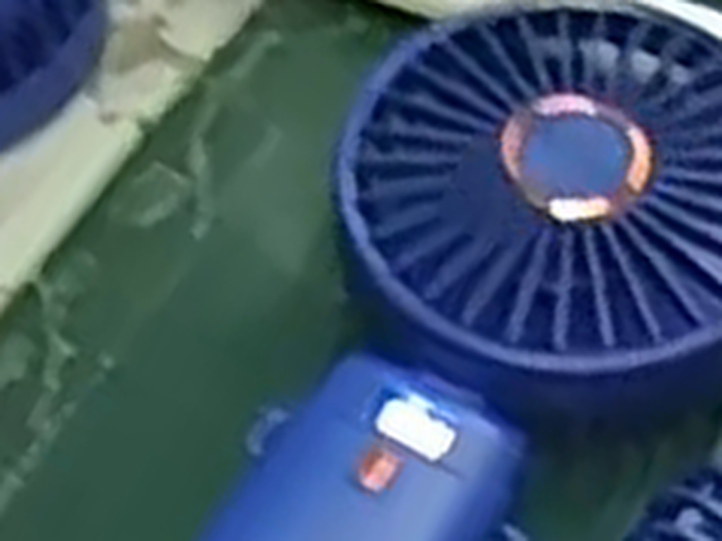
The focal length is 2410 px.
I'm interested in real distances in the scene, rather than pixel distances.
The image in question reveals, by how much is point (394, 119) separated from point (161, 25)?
9.9cm

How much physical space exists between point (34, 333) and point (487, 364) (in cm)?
9.7

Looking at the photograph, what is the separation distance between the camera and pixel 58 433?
0.467 meters

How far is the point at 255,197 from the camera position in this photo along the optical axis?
506 millimetres

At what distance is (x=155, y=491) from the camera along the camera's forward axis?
1.506 feet

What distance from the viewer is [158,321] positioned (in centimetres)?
48.3

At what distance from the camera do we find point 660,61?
18.86 inches

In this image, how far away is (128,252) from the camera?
492 millimetres

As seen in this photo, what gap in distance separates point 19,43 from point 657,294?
0.477 feet

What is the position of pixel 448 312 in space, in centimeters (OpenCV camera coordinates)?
(1.6, 0.8, 44.9)

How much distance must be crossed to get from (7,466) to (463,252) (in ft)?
0.317

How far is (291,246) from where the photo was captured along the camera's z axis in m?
0.499

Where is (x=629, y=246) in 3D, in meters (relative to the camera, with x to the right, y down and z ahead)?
(0.050, -0.004, 0.453)

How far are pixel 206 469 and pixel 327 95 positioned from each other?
10.3 centimetres

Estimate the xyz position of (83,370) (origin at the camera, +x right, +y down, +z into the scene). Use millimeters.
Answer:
(-55, 20, 476)

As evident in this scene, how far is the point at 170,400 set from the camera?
471mm

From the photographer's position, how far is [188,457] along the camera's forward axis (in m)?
0.464

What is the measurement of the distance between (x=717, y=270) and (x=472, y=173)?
0.161 feet
